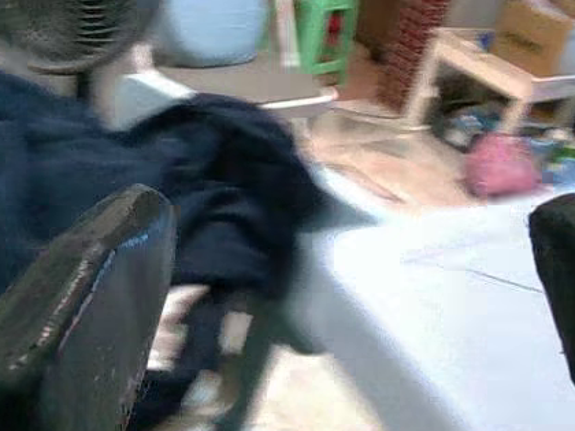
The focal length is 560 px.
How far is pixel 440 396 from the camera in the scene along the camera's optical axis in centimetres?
19.9

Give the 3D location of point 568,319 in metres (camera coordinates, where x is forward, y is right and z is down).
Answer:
(0.090, 0.046, 0.017)

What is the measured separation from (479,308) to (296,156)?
302 millimetres

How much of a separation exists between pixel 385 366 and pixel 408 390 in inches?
0.55

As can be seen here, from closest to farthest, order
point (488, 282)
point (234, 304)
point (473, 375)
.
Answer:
point (473, 375) → point (488, 282) → point (234, 304)

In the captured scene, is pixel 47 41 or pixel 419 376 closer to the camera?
pixel 419 376

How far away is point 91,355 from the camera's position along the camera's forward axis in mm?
69

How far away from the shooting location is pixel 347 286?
23.8 centimetres

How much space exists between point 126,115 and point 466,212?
0.491 meters

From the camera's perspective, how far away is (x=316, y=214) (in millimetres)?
523

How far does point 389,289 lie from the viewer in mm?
233

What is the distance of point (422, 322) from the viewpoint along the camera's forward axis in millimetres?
222

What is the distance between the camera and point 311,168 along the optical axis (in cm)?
51.6

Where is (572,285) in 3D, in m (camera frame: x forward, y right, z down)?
(0.087, 0.046, 0.011)

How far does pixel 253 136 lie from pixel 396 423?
34.0cm

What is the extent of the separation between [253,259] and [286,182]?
8.6 centimetres

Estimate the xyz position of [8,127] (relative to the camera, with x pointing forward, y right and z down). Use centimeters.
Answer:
(45.3, -22.6, -7.2)

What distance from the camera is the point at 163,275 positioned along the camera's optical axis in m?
0.099

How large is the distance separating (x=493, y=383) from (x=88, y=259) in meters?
0.177

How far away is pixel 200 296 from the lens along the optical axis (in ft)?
1.365

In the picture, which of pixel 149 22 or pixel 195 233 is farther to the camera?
pixel 149 22

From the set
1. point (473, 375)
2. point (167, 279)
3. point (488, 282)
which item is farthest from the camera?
point (488, 282)
